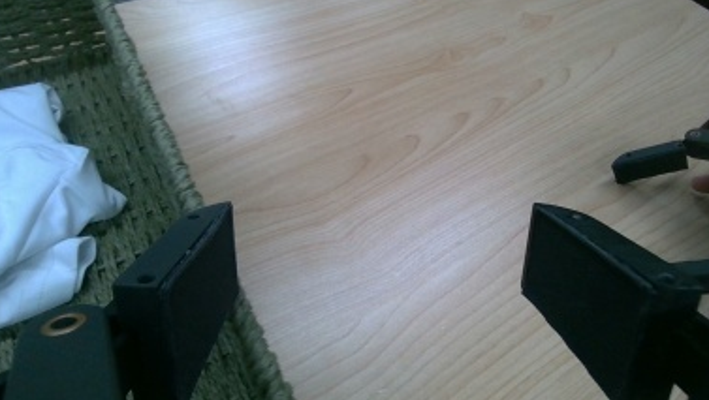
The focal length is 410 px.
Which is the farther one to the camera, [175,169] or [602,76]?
[602,76]

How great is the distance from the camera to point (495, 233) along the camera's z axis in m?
0.26

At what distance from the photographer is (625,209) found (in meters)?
0.28

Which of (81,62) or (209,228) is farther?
(81,62)

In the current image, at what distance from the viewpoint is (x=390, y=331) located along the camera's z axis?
0.22 m

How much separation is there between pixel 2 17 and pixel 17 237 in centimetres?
17.0

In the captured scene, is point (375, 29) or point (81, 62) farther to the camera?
point (375, 29)

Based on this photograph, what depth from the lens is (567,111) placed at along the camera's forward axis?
327 mm

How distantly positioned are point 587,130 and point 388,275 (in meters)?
0.20

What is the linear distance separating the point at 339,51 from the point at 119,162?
0.19m

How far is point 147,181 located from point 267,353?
19.5 cm

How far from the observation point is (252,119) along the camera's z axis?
0.959ft

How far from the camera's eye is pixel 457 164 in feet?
0.94

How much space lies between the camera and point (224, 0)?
0.37 metres

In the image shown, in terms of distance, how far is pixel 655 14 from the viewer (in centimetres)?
41.9

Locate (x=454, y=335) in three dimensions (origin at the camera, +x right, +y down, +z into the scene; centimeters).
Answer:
(5.4, 7.3, 22.1)

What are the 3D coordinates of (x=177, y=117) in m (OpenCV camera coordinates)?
(-0.126, -0.059, 0.287)
